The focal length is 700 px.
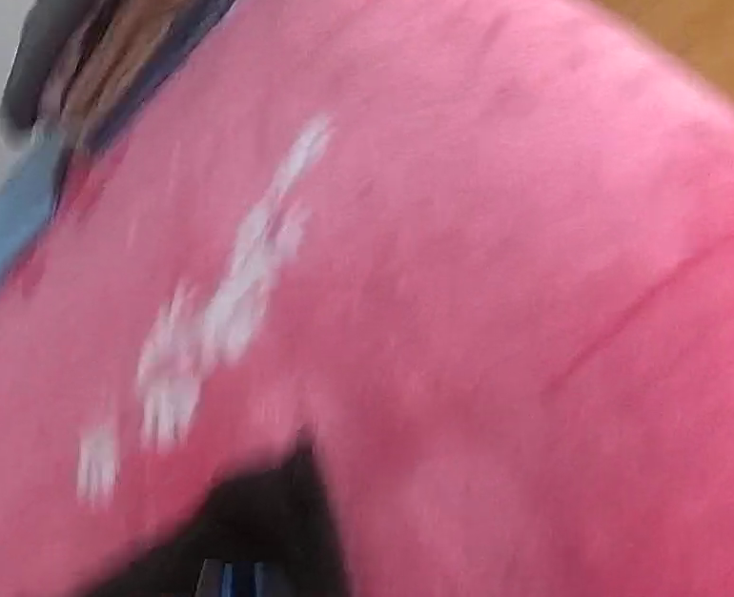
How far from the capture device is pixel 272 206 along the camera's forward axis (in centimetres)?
26.0

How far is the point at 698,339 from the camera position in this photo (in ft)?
0.41

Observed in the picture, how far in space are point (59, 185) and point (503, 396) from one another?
1.852 ft

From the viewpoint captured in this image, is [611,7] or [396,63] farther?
[611,7]

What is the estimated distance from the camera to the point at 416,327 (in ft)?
0.56

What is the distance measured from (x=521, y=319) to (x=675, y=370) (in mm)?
39

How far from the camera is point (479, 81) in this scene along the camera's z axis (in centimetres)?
21.5

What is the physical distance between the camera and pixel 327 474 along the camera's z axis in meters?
0.17

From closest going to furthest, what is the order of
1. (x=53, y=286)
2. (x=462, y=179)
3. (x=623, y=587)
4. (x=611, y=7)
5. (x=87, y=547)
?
1. (x=623, y=587)
2. (x=462, y=179)
3. (x=87, y=547)
4. (x=53, y=286)
5. (x=611, y=7)

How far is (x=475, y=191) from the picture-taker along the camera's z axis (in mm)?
185

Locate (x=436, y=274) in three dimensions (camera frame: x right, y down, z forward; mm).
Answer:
(17, -6, 178)

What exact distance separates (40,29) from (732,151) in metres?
0.51

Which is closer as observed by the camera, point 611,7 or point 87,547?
point 87,547

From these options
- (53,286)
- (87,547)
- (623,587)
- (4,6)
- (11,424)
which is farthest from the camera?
(4,6)

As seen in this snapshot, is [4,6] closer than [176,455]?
No

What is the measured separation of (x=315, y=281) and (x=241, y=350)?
0.03m

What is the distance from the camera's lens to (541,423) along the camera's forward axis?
13.4cm

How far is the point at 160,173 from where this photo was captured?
39.6 cm

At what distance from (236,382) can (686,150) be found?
14.6 cm

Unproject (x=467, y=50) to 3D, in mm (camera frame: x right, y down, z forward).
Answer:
(36, -85, 231)

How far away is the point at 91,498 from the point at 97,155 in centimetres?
37.4

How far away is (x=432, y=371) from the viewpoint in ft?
0.53

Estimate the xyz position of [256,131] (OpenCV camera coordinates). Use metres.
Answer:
(-0.048, -0.076, 0.313)
